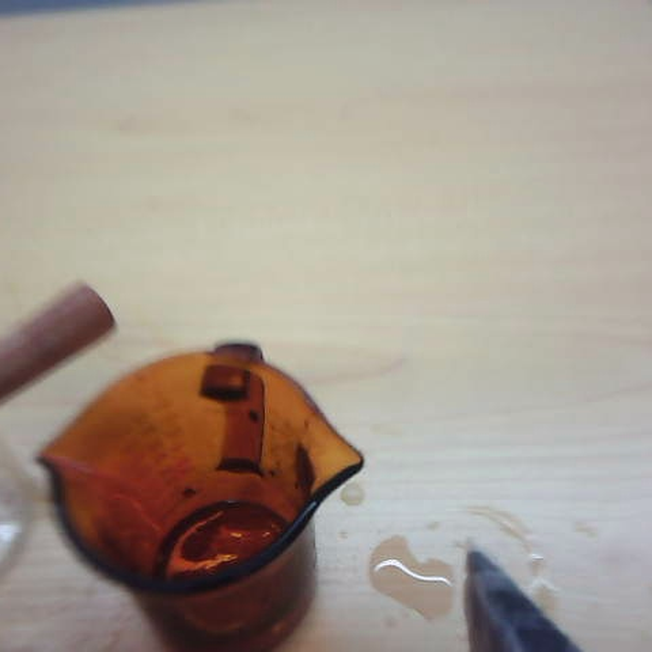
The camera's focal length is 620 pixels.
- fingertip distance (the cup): 8.9 cm
